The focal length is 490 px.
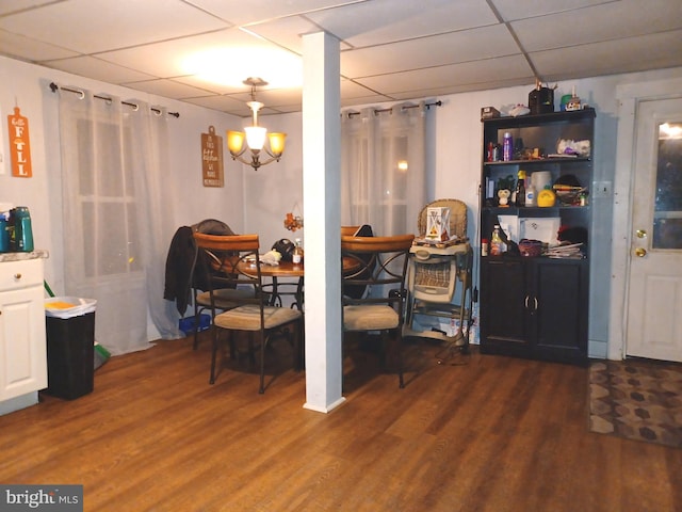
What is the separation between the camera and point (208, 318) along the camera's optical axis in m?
4.94

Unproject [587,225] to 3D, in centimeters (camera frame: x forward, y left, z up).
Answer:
(387, -195, 24)

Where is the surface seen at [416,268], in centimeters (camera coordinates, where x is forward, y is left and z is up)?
(437, -67, -11)

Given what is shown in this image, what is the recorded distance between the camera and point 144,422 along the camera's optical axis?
284cm

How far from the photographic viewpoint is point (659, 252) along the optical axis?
385cm

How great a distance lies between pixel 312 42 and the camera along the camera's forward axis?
9.37 feet

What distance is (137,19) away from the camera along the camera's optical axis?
8.67ft

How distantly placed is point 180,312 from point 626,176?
3.90 m

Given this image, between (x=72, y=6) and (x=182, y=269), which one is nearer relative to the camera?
(x=72, y=6)

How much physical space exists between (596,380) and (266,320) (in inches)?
93.7

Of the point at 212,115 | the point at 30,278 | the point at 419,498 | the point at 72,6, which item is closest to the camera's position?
the point at 419,498

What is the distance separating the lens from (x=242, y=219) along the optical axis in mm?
5590

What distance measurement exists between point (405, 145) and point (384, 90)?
1.86ft

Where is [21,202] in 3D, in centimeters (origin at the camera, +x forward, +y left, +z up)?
(351, 228, 39)

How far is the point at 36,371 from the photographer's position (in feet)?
9.84

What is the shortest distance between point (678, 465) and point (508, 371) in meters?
1.38

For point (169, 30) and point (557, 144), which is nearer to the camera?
point (169, 30)

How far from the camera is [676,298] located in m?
3.80

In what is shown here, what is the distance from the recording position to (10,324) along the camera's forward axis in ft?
9.40

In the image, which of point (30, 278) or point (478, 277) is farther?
point (478, 277)

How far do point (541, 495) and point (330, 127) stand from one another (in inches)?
84.6

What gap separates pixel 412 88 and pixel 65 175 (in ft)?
9.40

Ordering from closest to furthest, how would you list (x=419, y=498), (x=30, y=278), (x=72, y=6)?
(x=419, y=498)
(x=72, y=6)
(x=30, y=278)
